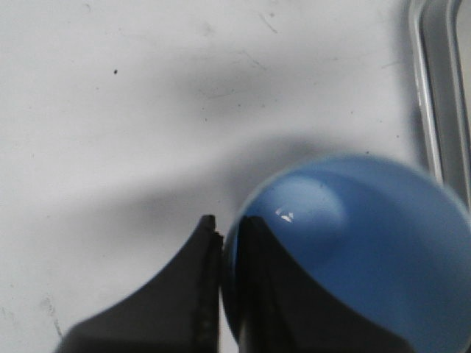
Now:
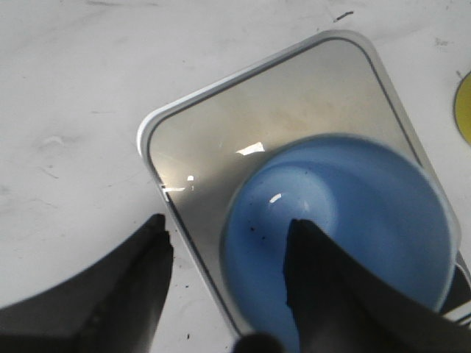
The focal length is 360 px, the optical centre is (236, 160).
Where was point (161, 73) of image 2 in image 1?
out of view
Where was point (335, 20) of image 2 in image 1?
out of view
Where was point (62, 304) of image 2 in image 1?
on the gripper
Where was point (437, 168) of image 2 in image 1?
out of view
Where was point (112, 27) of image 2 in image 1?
out of view
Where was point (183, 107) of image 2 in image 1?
out of view
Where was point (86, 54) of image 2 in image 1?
out of view
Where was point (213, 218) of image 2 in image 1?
out of view
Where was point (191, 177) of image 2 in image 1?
out of view
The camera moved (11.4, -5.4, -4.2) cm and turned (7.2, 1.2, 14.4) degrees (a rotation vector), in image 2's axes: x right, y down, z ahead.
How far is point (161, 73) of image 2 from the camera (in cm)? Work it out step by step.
Same point in image 1: out of view, so can't triangulate
Estimated depth ≈ 22.8 cm
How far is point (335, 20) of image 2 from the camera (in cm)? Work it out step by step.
Same point in image 1: out of view, so can't triangulate
Estimated depth ≈ 23.6 cm
